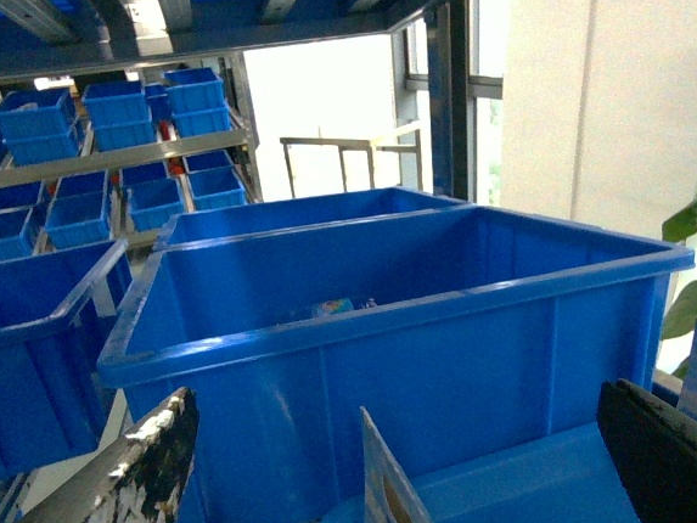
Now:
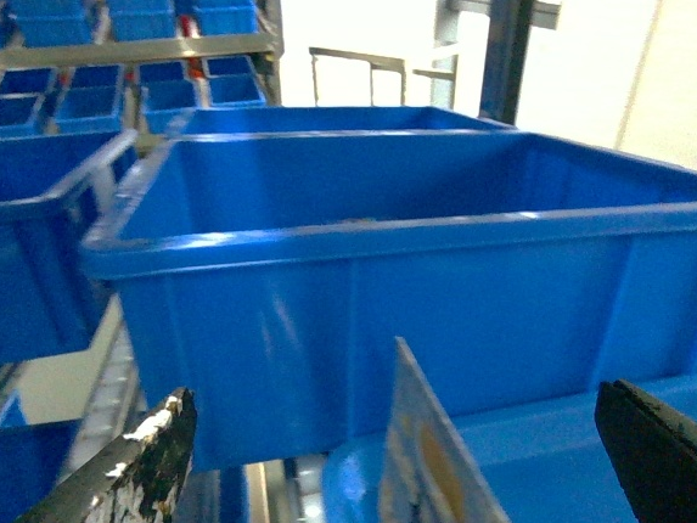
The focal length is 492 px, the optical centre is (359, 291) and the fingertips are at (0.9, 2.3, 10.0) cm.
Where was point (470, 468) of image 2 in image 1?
[415, 504]
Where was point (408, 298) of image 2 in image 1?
[375, 373]
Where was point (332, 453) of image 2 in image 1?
[325, 518]
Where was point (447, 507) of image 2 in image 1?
out of view
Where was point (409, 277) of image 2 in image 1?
[373, 356]
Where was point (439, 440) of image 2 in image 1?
[395, 487]
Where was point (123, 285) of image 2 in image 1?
[133, 392]
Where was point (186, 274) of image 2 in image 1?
[185, 376]
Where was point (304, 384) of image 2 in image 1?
[297, 460]
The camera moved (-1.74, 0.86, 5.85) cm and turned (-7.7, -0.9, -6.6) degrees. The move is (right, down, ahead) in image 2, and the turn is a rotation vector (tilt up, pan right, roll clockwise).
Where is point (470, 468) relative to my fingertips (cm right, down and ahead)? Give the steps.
In image 1: (415, 504)
Lens distortion: small
With the camera's turn undone = (415, 504) rotated by (7.7, 0.9, 6.6) degrees = (400, 435)
Parallax in x = 400 - 470 = -70 px
Pixels from centre = 400 - 359 = 41 px
Depth = (focal length * move right - pixels from centre * move ahead) / parallax = (492 * (-1.74) - 41 * 5.85) / (-70) = (-856.08 - 239.85) / (-70) = -1095.93 / (-70) = 15.7 cm
Right of the camera = (x - centre x) * depth / focal length = (470 - 359) * 15.7 / 492 = 3.5 cm
Down from the camera = (y - centre y) * depth / focal length = (468 - 291) * 15.7 / 492 = 5.6 cm
From the fingertips = (right, down, depth) - fingertips = (3.5, 5.6, 15.7) - (0.9, 2.3, 10.0) = (2.6, 3.3, 5.7) cm
Between the fingers? no
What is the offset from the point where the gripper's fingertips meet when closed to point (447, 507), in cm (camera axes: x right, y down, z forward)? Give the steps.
In image 1: out of view, so can't triangulate
Estimated depth ~ 17.4 cm
Right of the camera = (x - centre x) * depth / focal length = (447 - 359) * 17.4 / 492 = 3.1 cm
Down from the camera = (y - centre y) * depth / focal length = (507 - 291) * 17.4 / 492 = 7.6 cm
From the fingertips = (right, down, depth) - fingertips = (3.1, 7.6, 17.4) - (0.9, 2.3, 10.0) = (2.2, 5.3, 7.4) cm
Between the fingers? no
